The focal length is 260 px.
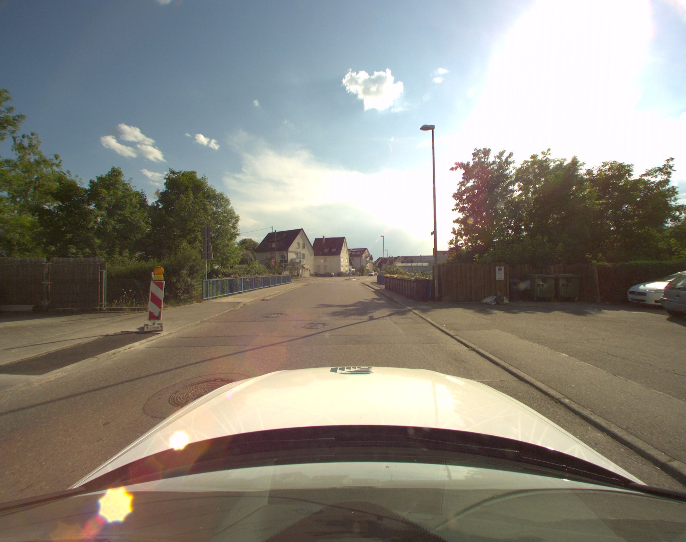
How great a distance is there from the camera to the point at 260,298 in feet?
46.0

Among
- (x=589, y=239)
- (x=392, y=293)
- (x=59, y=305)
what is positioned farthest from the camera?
(x=589, y=239)

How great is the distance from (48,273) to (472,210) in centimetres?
2532

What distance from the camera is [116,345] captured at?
18.8ft

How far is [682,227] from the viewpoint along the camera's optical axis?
18.6 metres

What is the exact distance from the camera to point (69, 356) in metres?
4.94

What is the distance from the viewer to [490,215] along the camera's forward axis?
70.8 ft

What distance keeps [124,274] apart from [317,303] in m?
9.14

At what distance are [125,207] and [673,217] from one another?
38.4 m

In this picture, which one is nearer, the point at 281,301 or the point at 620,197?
the point at 281,301

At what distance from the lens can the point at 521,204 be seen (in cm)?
2130

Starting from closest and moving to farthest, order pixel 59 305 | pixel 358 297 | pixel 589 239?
pixel 59 305 < pixel 358 297 < pixel 589 239

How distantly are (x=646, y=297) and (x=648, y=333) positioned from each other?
483cm

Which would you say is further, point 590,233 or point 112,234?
point 590,233

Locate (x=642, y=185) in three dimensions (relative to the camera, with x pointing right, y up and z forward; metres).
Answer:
(22.11, 6.25, 19.27)

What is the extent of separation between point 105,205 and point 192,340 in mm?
15237

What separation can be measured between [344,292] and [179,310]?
10.1m

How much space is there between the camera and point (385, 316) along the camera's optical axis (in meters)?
8.85

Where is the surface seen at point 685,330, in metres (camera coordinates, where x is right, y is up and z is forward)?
(8.75, -1.56, 6.66)

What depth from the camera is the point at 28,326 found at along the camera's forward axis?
293 inches

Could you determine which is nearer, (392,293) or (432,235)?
(432,235)

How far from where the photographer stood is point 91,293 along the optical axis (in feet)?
30.8

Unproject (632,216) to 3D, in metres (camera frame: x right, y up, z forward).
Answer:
(20.84, 3.81, 18.75)
